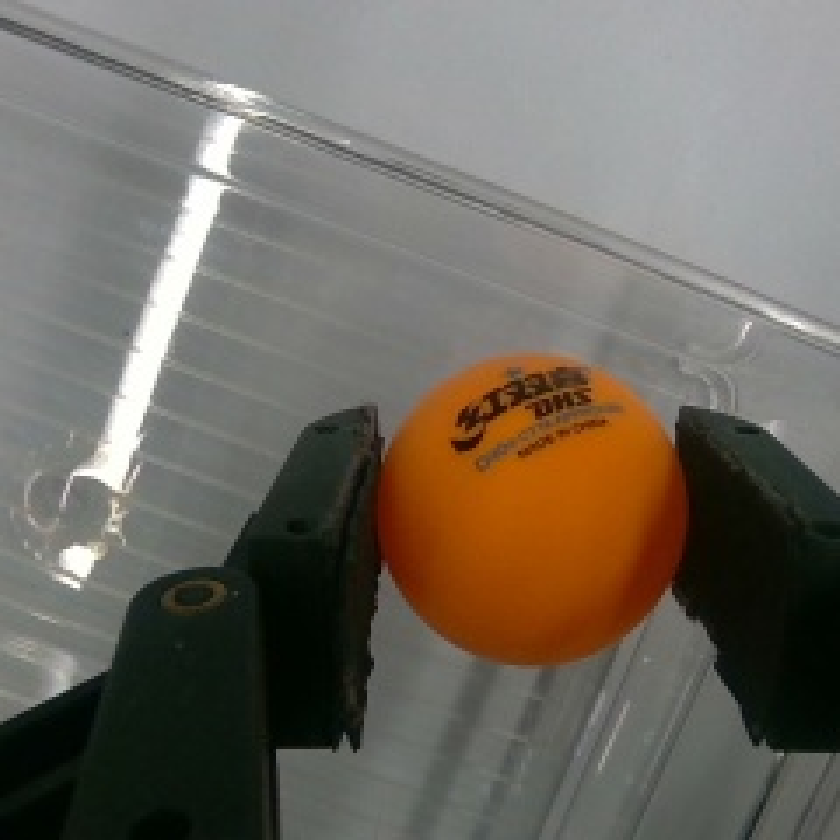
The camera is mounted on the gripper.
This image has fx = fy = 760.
Operator: Could a parallel gripper set to 80 mm close around the small orange ball?
Robot: yes
Operator: depth from camera for the small orange ball
Robot: 77 mm
